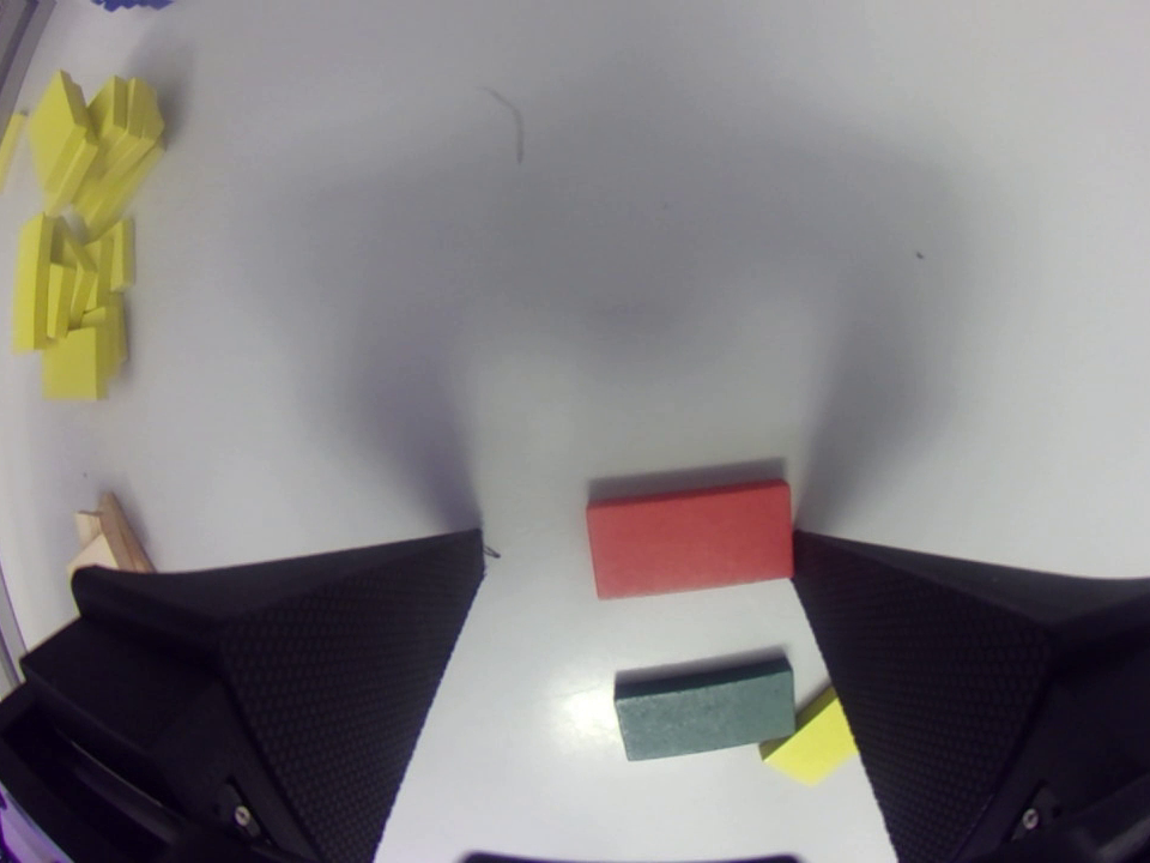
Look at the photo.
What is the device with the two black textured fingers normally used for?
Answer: It is normally used for grasping and holding objects.
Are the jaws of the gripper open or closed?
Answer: Open
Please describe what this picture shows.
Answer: A gripper with two dark textured fingers is positioned over a pale surface on which a red block, a dark green block, several yellow blocks and some wooden pieces are lying.
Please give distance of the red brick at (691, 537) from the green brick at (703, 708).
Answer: Around 4.3cm.
